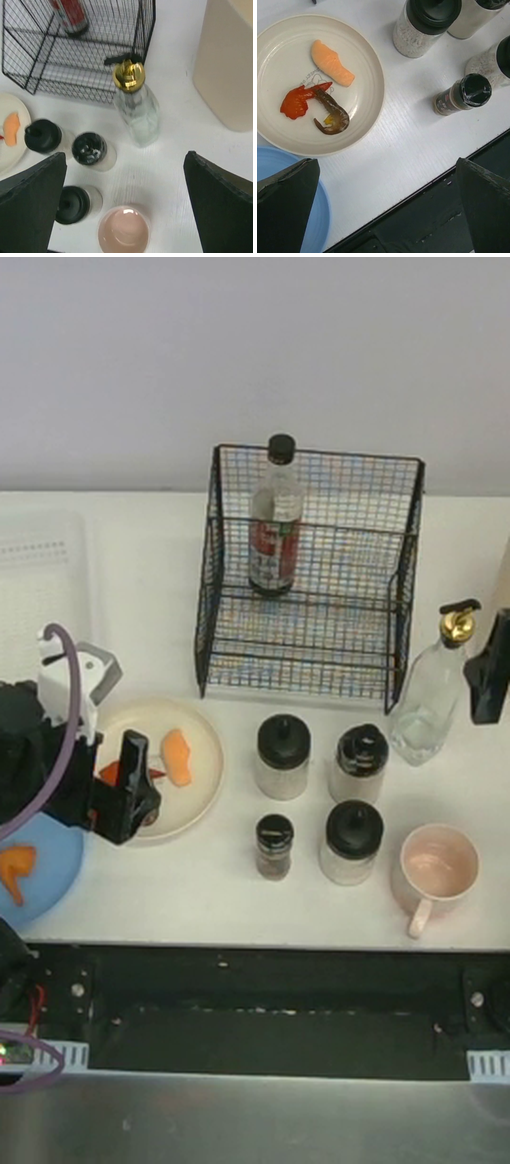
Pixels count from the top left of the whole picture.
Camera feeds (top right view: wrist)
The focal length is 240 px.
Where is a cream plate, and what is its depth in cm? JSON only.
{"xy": [273, 61], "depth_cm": 34.0}
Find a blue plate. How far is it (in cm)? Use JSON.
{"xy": [262, 160], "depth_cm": 33.5}
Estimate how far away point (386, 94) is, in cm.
37.3
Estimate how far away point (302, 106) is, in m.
0.336
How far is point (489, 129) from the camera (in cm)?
40.2
